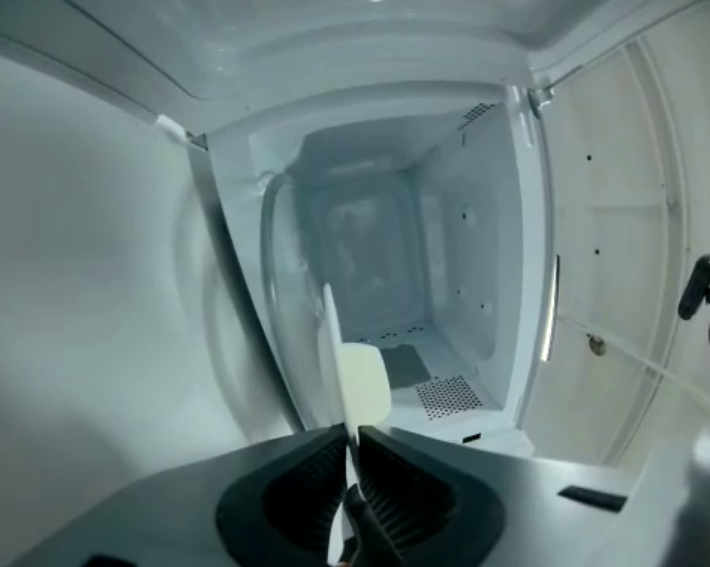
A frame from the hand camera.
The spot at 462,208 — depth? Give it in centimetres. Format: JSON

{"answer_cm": 26.1}

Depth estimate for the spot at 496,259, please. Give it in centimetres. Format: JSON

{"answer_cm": 19.6}

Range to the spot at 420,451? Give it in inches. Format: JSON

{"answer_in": 2.6}

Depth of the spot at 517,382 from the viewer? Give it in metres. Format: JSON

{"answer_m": 0.178}

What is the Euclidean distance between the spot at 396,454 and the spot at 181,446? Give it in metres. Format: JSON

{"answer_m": 0.100}

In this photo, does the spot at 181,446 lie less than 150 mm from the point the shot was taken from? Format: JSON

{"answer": true}

